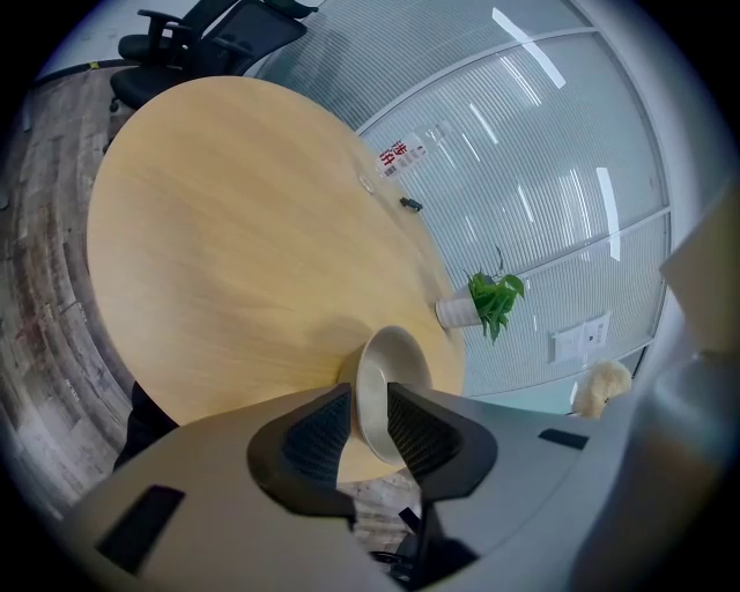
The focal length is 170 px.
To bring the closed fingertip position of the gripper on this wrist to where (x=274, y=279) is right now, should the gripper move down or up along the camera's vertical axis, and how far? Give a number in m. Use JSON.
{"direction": "up", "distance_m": 0.069}

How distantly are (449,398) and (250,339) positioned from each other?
5.04 inches

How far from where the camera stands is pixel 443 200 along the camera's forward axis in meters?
0.764

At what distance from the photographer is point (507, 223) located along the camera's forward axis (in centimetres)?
69.7

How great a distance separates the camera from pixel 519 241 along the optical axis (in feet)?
2.319

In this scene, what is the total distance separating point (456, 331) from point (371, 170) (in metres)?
0.578

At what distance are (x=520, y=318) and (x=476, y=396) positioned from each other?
2.705ft

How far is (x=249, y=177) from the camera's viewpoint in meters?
0.140

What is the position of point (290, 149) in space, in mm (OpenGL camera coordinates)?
(-120, 226, -206)

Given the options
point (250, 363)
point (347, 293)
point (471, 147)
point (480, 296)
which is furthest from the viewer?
point (471, 147)

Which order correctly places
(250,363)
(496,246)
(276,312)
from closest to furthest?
1. (250,363)
2. (276,312)
3. (496,246)

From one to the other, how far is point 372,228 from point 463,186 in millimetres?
714

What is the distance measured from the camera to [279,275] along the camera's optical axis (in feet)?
0.463

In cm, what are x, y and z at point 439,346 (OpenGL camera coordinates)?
(16.2, -11.3, -37.5)

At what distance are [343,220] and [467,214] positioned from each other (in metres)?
0.786

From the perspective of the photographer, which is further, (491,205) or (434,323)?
(491,205)

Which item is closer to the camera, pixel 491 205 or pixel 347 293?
pixel 347 293

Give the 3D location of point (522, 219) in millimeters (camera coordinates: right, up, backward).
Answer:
(755, 386, -655)

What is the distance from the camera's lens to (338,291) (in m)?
0.190

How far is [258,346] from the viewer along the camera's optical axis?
109 mm

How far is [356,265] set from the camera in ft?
0.771

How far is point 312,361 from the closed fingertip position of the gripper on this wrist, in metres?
0.062

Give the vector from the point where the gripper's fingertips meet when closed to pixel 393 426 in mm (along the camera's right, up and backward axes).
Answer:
(7, -26, 17)

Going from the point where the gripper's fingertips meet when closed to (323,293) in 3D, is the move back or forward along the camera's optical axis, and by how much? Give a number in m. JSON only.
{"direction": "forward", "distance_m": 0.063}

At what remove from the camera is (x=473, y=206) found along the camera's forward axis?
2.377 ft

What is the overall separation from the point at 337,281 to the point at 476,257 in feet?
2.947

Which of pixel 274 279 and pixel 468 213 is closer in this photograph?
pixel 274 279
